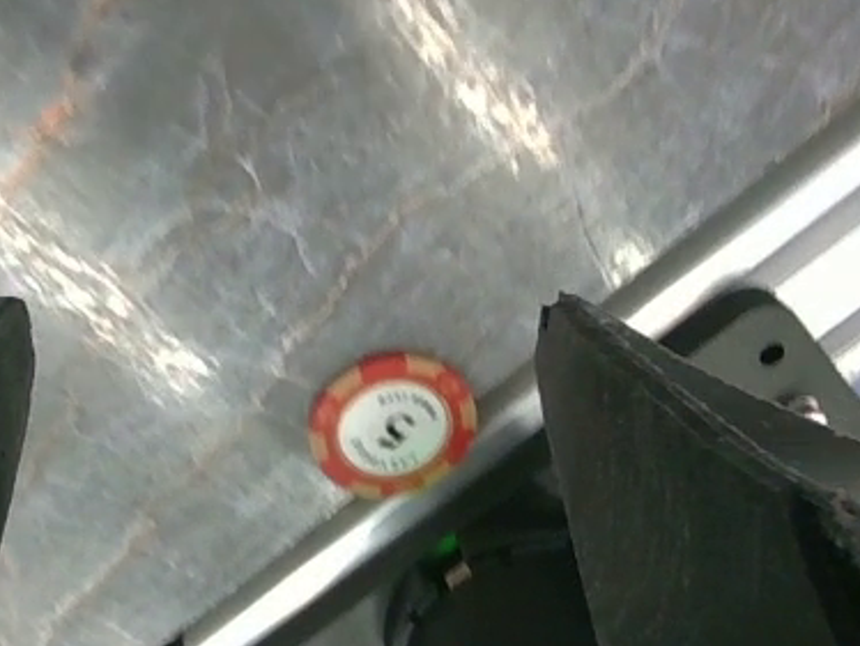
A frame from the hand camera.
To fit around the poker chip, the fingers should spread 0.039m.
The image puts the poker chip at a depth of 0.233m.
